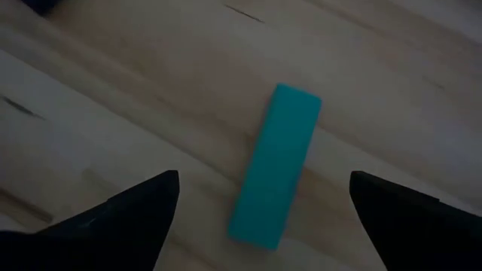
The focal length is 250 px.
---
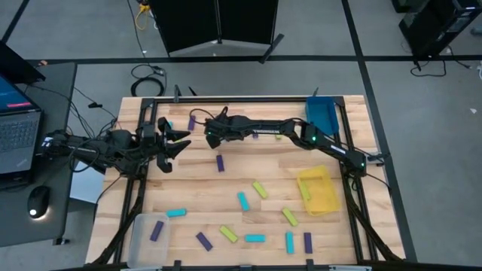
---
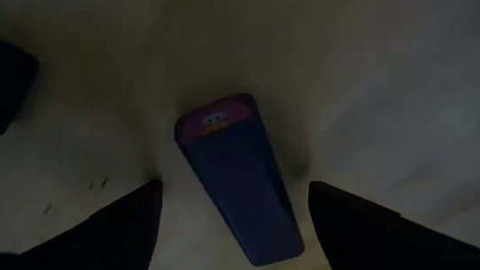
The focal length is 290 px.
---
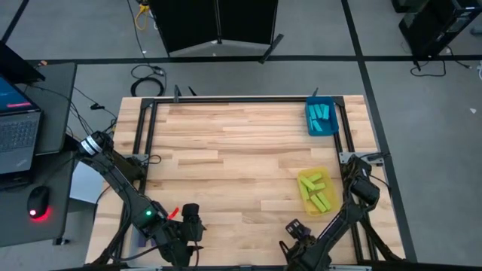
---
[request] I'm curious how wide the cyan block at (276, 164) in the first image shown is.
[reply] I'd estimate 24 mm.
